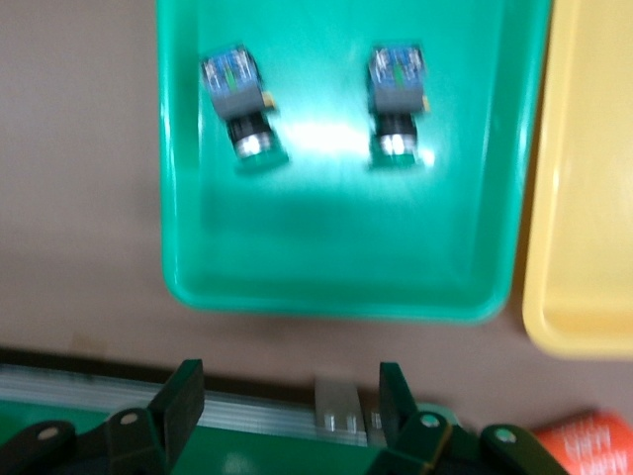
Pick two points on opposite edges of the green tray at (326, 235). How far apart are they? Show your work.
Actual span ≈ 25.0 cm
Edge pixels: (161, 161), (527, 161)
Span in the image = 527 - 161 = 366 px
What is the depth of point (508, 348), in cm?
30.8
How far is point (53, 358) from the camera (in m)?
0.31
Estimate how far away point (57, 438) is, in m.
0.10
